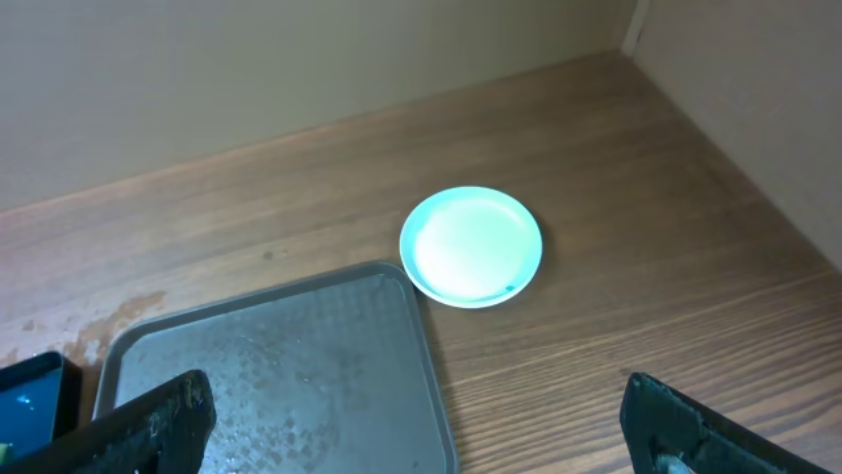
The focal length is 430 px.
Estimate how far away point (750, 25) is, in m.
0.561
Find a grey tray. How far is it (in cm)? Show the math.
Position in the image: (308, 349)
Opposite edges: (104, 368), (432, 368)
Size in pixels = 432 - 104 = 328 px
True size: about 42.0 cm
Depth = focal length * true size / size in pixels = 430 * 42.0 / 328 = 55.1 cm
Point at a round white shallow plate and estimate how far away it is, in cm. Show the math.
Position in the image: (469, 235)
Opposite edges: (400, 247), (541, 247)
Size in pixels = 541 - 400 = 141 px
True size: about 18.6 cm
Depth = focal length * true size / size in pixels = 430 * 18.6 / 141 = 56.7 cm
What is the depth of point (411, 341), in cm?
52.4
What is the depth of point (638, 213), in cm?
59.6
